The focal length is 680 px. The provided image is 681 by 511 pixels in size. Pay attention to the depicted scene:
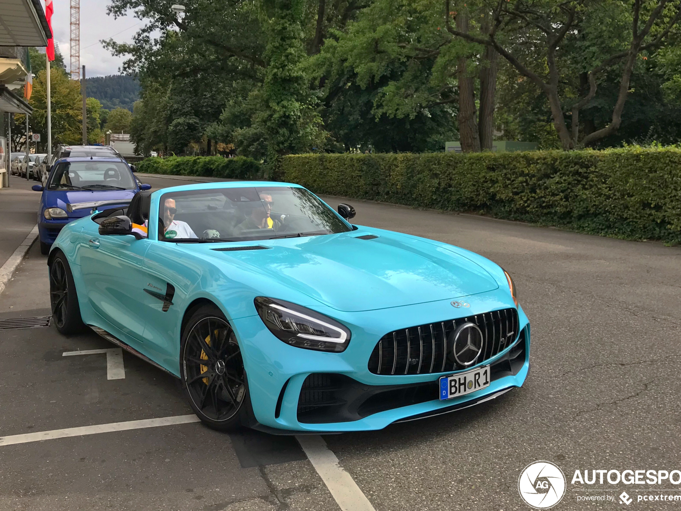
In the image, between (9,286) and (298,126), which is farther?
(298,126)

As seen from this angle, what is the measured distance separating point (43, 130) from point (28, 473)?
83896 mm

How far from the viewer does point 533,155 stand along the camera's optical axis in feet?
54.2

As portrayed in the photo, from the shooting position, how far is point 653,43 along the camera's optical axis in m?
20.6

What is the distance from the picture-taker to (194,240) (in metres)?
4.76

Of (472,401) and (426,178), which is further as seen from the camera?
(426,178)

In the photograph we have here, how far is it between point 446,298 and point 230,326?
48.1 inches

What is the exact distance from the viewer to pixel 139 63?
42.6 m

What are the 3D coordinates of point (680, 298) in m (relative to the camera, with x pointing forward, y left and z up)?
(7.69, -3.84, -0.49)

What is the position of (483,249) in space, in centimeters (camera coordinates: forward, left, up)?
(1197, -252, 11)

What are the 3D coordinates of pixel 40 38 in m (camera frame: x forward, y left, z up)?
(18.78, 8.25, 5.96)

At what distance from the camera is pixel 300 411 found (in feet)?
11.5

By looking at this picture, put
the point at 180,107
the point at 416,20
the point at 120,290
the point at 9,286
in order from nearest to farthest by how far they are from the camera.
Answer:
the point at 120,290
the point at 9,286
the point at 416,20
the point at 180,107

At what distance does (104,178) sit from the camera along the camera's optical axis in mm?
12987

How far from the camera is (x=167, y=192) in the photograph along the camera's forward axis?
5.24 m

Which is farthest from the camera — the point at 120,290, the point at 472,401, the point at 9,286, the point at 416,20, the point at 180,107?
the point at 180,107

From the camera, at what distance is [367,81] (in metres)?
28.8

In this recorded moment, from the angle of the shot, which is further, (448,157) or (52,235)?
(448,157)

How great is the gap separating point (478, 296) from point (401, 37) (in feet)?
76.3

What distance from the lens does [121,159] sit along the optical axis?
1398 centimetres

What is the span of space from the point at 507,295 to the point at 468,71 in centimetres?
1995

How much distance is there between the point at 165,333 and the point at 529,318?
3.85m

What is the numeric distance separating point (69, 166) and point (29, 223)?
12.6ft
